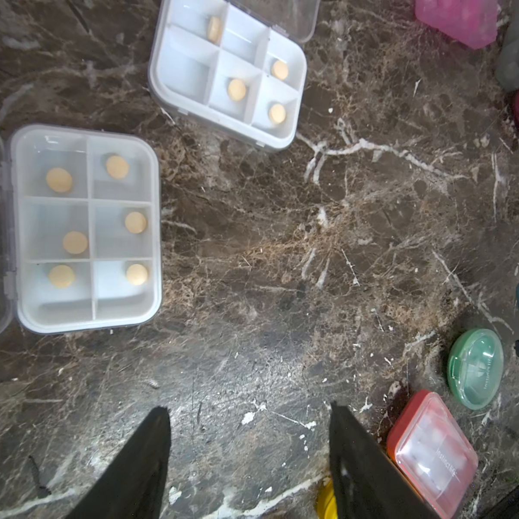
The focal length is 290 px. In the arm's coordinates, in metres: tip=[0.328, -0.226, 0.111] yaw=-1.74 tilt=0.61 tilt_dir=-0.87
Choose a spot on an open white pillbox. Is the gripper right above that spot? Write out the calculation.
Open white pillbox: pixel (88, 229)
Going straight down, the gripper lands at: (184, 343)
Error right in the picture ≈ -0.053 m
Error up in the picture ≈ 0.065 m
Picture right, in the arm's axes = (cos(yaw), sin(yaw)) = (cos(-1.74), sin(-1.74)) = (-0.168, -0.986)
Picture up, in the arm's axes = (-sin(yaw), cos(yaw)) = (0.986, -0.168)
Move = error right × picture right + error up × picture up = -0.053 × (-0.168, -0.986) + 0.065 × (0.986, -0.168) = (0.073, 0.041) m
Goal = tip + move = (0.328, -0.226) + (0.073, 0.041) = (0.401, -0.185) m
Distance to move = √(0.073² + 0.041²) = 0.084 m
Lined up (within 0.02 m)? 0.084 ≥ 0.02, so no
